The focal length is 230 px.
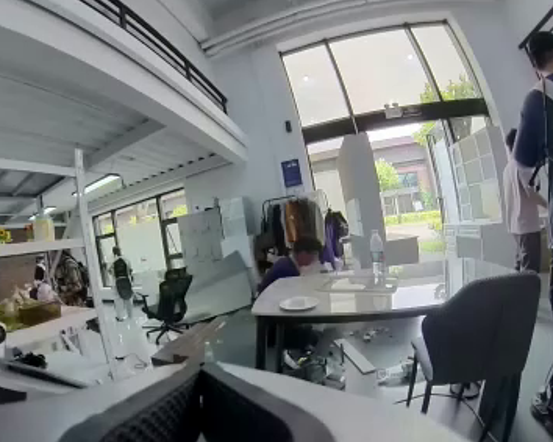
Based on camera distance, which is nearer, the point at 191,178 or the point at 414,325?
the point at 414,325

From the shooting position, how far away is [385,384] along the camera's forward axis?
4.328 feet

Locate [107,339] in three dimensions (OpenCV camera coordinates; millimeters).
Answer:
(-932, 685, 999)

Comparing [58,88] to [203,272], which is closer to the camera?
[58,88]

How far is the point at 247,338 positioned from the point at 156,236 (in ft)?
11.996

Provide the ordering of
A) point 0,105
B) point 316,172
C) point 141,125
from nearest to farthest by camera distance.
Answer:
point 0,105 → point 141,125 → point 316,172

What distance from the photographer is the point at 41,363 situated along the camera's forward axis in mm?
786

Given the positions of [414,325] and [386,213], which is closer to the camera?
[414,325]

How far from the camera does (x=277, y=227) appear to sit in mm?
3767

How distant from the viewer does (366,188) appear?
260.3cm

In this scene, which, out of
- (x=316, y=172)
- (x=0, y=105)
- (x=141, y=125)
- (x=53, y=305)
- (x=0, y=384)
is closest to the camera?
(x=0, y=384)

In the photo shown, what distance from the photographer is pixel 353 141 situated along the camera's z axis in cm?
263.7

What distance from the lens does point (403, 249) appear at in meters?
2.513

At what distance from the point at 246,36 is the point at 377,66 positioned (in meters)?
2.470

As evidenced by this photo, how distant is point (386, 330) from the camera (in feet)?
6.843

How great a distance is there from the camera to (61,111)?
5.606 feet

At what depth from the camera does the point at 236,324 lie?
2.762 m

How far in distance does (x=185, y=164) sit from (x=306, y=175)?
235.0 cm

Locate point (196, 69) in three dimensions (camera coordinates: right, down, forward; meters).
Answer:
(-1.113, -2.430, 3.282)

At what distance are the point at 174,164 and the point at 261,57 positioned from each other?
2.773m

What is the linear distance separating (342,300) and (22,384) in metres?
0.984

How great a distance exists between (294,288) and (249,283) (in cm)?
257.7

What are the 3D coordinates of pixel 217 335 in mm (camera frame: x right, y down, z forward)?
(-614, 1303, 2439)
